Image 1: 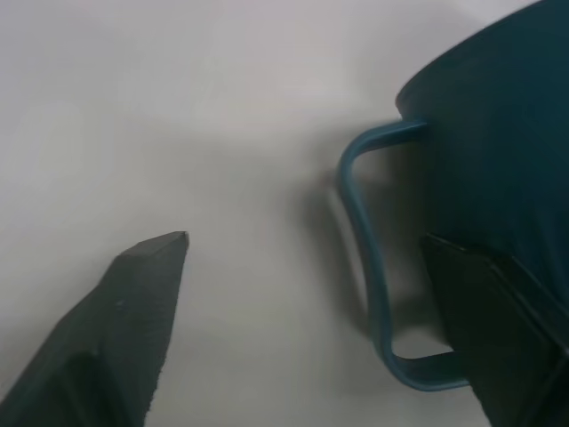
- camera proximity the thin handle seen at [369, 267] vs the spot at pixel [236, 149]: the thin handle seen at [369, 267]
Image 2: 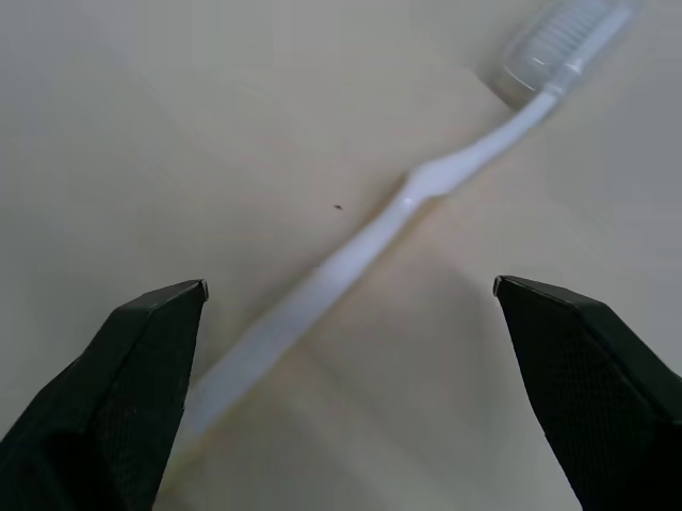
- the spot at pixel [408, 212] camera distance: 114 mm
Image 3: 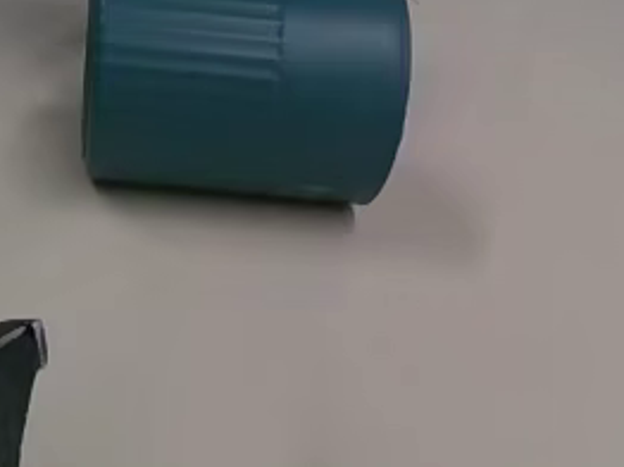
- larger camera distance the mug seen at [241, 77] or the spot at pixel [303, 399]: the mug seen at [241, 77]
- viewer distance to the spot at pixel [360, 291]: 293 mm
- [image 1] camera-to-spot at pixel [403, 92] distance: 103 mm
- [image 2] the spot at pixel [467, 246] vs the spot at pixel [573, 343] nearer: the spot at pixel [573, 343]
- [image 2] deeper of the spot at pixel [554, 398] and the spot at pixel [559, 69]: the spot at pixel [559, 69]
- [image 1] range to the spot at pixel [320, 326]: 107 mm
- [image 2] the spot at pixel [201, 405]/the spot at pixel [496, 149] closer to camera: the spot at pixel [201, 405]
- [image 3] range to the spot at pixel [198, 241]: 302 mm
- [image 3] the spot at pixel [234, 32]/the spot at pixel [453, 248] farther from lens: the spot at pixel [453, 248]
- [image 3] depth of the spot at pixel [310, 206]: 337 mm
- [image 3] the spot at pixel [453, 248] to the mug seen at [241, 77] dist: 99 mm
